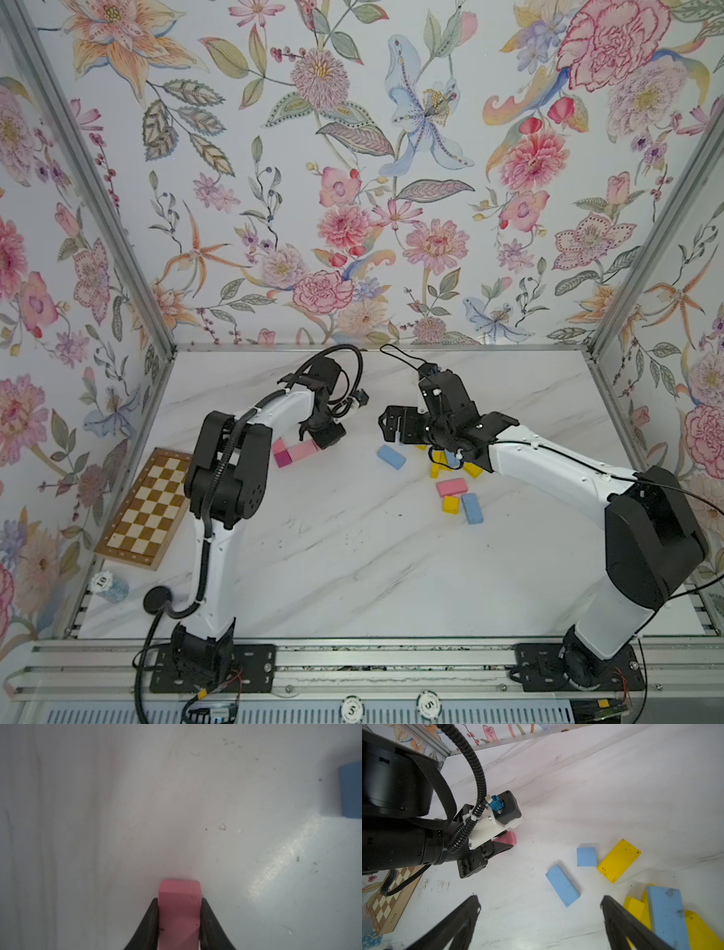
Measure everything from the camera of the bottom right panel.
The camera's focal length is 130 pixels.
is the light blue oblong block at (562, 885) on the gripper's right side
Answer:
yes
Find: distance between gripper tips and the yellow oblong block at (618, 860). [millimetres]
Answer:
around 158 millimetres
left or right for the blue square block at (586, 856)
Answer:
right
